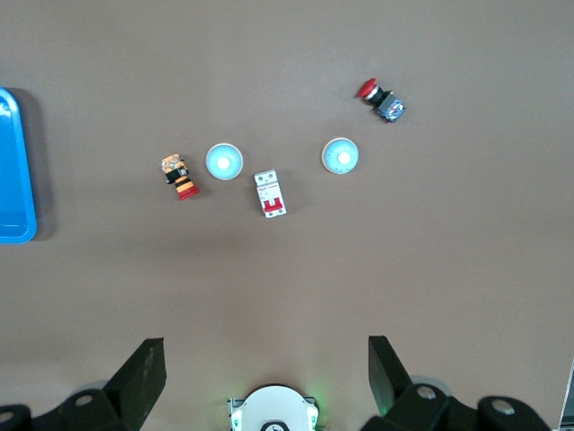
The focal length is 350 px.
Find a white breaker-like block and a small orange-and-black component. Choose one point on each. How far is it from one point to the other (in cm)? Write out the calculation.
White breaker-like block: pixel (272, 201), depth ≈ 57.5 cm
Small orange-and-black component: pixel (174, 168), depth ≈ 58.9 cm
Gap across the image ≈ 17.6 cm
Depth gap = 58.9 − 57.5 = 1.4 cm
Total distance = √(gap across the image² + depth gap²) = √(17.6² + 1.4²) = 17.7 cm
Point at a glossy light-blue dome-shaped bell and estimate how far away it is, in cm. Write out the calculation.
Pixel: (224, 159)
Opposite edges: (224, 143), (224, 180)
Apparent size = 180 − 143 = 37 px
True size ≈ 6.2 cm
Depth = focal length × true size ÷ apparent size = 350 × 6.2 ÷ 37 = 58.6 cm
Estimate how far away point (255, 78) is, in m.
0.586
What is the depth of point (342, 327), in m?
0.717
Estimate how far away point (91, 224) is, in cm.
63.5
